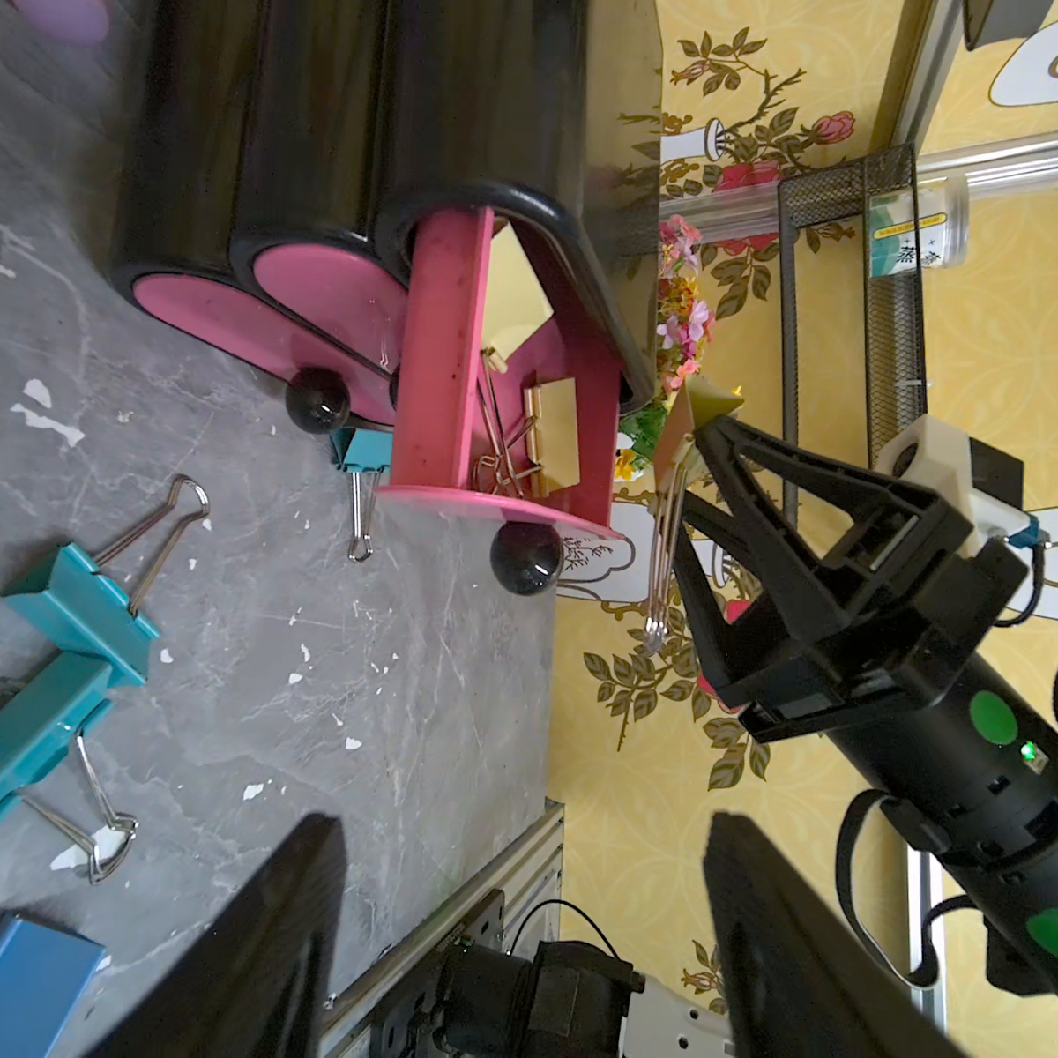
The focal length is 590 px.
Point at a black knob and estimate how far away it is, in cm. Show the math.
Position in the image: (526, 553)
Edges: (489, 556), (561, 561)
Size in pixels = √((561 - 489)² + (561 - 556)²) = 72 px
Actual size ≈ 2.9 cm
Depth = focal length × actual size / size in pixels = 590 × 2.9 / 72 = 23.8 cm
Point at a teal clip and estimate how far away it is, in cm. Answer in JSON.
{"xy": [68, 597], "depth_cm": 19.9}
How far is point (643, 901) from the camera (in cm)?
72.0
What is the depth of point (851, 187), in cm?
68.7
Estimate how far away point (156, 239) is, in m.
0.20
